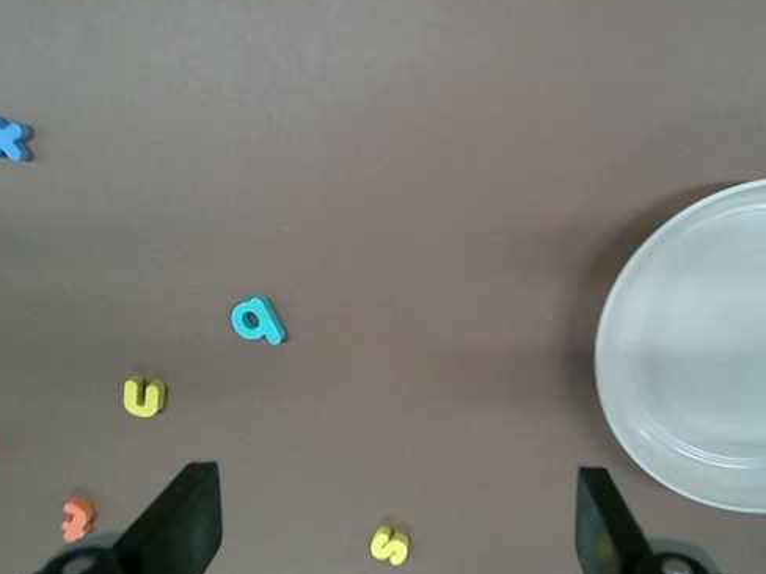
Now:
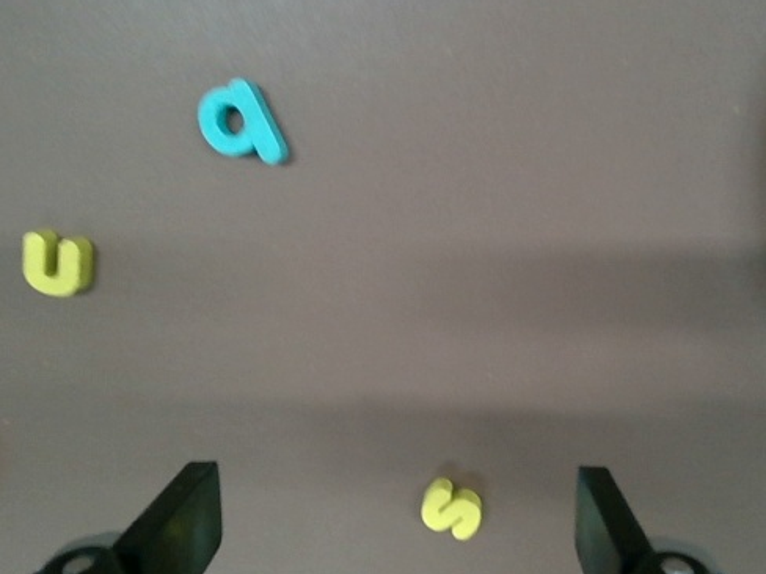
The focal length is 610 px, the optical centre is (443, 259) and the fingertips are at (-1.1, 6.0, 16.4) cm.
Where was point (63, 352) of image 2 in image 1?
[145, 448]
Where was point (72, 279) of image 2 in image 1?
[153, 407]
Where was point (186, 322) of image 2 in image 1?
[222, 431]
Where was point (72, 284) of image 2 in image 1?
[152, 409]
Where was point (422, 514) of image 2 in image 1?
[371, 548]
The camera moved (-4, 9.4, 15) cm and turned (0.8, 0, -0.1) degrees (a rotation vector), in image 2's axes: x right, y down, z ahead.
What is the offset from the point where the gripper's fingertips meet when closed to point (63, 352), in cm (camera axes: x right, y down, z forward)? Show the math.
In image 1: (145, 448)
Lens distortion: small
With the camera's turn undone = (145, 448) rotated by (-0.8, 0, 0.1) degrees = (143, 457)
Disparity in y = 457 - 352 = 105 px
Pixels from centre = 457 - 259 = 198 px
Depth = (focal length * move down - pixels from centre * move ahead) / disparity = (610 * 9.4 - 198 * 15) / 105 = (5734 - 2970) / 105 = 2764 / 105 = 26.3 cm
Right of the camera ≈ -16.6 cm
Down from the camera ≈ 4.0 cm
Offset = (right, down, depth) - fingertips = (-16.6, 4.0, 26.3) - (-1.1, 6.0, 16.4) = (-15.5, -2.0, 9.9) cm
Would the fingertips close on that exact spot? no
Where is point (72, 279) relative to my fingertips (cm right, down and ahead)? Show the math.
In image 1: (153, 407)
Lens distortion: small
With the camera's turn undone = (153, 407) rotated by (-0.8, 0, 0.1) degrees = (152, 416)
Disparity in y = 416 - 279 = 137 px
Pixels from centre = 416 - 259 = 157 px
Depth = (focal length * move down - pixels from centre * move ahead) / disparity = (610 * 9.4 - 157 * 15) / 137 = (5734 - 2355) / 137 = 3379 / 137 = 24.7 cm
Right of the camera = (x - centre x) * depth / focal length = (72 - 443) * 24.7 / 610 = -15.0 cm
Down from the camera = (y - centre y) * depth / focal length = (279 - 259) * 24.7 / 610 = 0.8 cm
Offset = (right, down, depth) - fingertips = (-15.0, 0.8, 24.7) - (-1.1, 6.0, 16.4) = (-13.9, -5.2, 8.3) cm
Would the fingertips close on that exact spot? no
